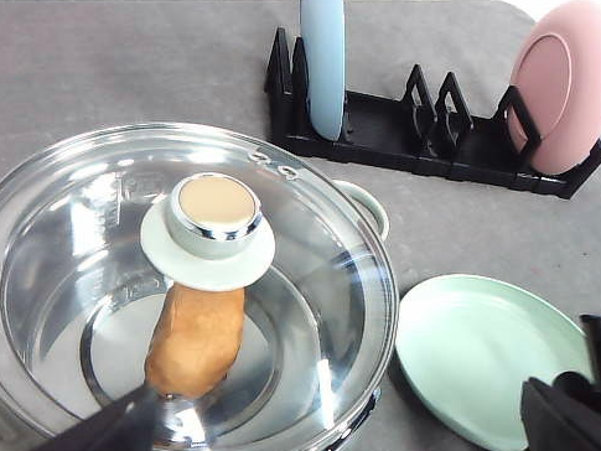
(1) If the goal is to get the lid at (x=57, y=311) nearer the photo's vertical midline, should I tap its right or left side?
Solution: Left
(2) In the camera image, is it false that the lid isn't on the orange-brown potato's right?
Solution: No
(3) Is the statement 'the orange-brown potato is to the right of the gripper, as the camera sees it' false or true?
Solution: False
